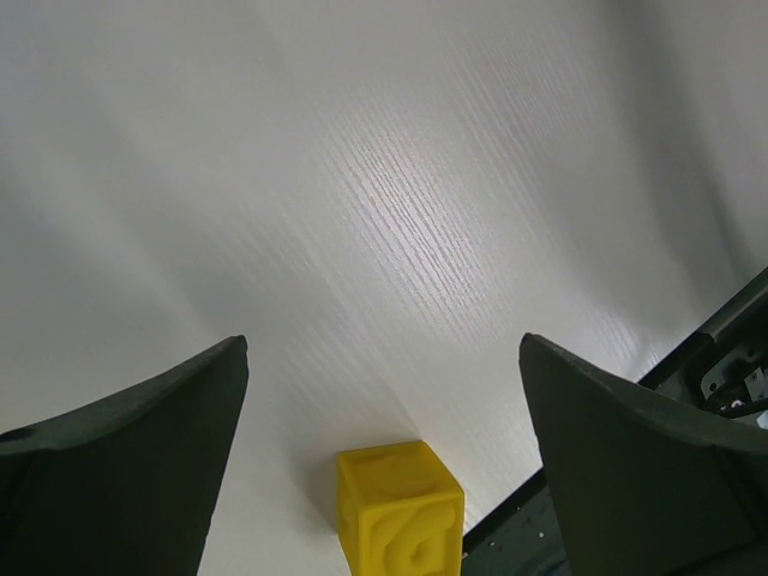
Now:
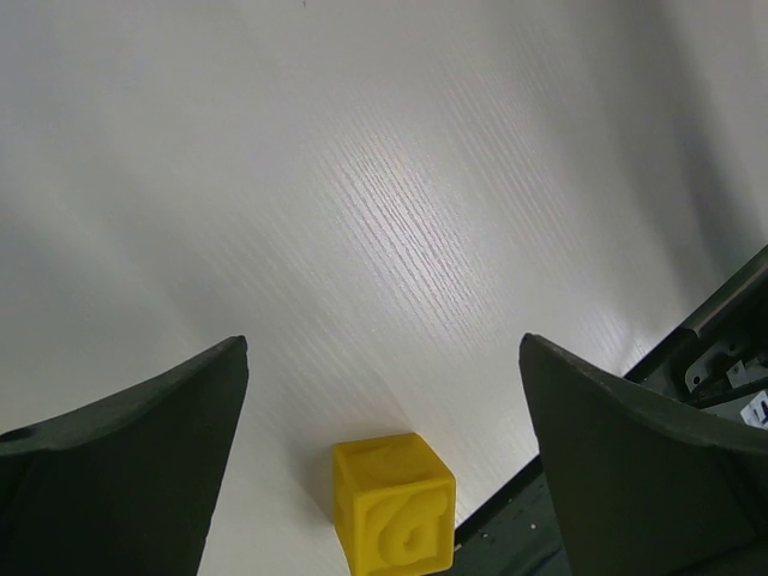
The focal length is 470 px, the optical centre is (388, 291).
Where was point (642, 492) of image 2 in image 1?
on the gripper
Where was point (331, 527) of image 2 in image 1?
[335, 536]
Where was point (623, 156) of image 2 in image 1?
[643, 154]
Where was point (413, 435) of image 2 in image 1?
[420, 442]
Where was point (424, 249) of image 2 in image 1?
[434, 251]
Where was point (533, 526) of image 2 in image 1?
[541, 534]
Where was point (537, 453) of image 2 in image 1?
[542, 458]
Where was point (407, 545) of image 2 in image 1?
[413, 559]
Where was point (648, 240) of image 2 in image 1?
[667, 242]
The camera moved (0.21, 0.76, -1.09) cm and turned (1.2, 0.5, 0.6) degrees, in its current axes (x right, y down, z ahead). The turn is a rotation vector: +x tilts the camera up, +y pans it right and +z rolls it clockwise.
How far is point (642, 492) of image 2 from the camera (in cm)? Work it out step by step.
Match in image 1: it moves with the camera, so can't triangulate
Depth by eye ~ 7.9 cm
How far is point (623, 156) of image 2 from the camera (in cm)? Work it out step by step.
Match in image 1: (643, 154)
Lens distortion: small
Without the rotation = (643, 154) rotated by (-1.2, -0.5, -0.6) degrees = (635, 163)
Shift in x = 635 - 623 = 12 px
Pixels from centre = 635 - 388 = 247 px
Depth = (focal length * move right - pixels from centre * move ahead) / shift = (470 * 0.21 - 247 * (-1.09)) / 12 = (98.7 - (-269.23)) / 12 = 367.93 / 12 = 30.7 cm
